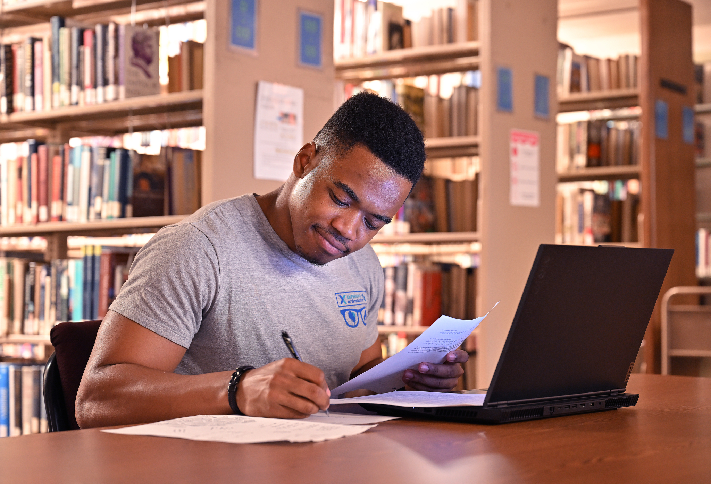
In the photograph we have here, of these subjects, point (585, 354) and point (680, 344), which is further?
point (680, 344)

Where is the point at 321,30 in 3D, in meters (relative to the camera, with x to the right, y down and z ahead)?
(-0.13, -0.84, 2.81)

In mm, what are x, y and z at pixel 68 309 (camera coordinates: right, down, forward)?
(-1150, 269, 2850)

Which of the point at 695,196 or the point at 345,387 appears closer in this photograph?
the point at 345,387

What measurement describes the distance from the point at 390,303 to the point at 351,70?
1192mm

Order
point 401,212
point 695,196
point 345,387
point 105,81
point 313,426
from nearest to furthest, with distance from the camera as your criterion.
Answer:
point 313,426
point 345,387
point 105,81
point 401,212
point 695,196

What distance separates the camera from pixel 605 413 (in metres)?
1.10

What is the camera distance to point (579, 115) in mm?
5418

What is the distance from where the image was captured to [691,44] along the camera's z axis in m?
4.23

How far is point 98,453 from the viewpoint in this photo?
0.75 m

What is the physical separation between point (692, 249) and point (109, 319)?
3767 millimetres

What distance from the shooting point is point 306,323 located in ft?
4.58

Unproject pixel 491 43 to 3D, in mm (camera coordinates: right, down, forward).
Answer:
(595, -872, 3115)

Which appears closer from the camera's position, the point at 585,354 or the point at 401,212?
the point at 585,354

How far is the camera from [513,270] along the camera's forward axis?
316cm

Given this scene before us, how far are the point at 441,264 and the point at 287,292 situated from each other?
2079 mm

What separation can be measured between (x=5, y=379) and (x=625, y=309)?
2553 mm

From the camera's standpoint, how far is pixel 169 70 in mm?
2754

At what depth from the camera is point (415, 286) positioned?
3275mm

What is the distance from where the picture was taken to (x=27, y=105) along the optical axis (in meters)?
3.03

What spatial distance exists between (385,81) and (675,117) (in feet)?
5.97

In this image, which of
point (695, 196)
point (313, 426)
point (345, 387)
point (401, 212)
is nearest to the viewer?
point (313, 426)

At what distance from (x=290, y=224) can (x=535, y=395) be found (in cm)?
60
